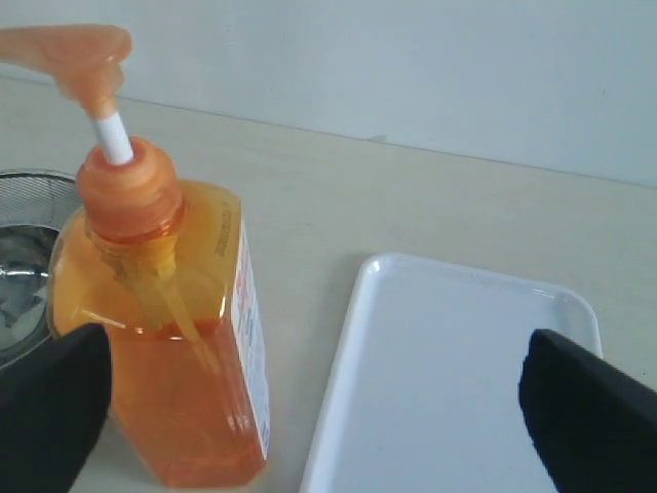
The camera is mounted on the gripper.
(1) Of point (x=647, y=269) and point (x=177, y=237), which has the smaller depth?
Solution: Point (x=177, y=237).
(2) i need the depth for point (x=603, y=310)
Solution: 44.0cm.
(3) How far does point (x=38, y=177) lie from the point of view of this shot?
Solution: 43.3cm.
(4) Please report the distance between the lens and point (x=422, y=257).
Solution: 47.8cm.
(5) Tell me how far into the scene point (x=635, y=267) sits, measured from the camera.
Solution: 47.5cm.
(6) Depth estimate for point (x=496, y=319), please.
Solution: 43.0cm.
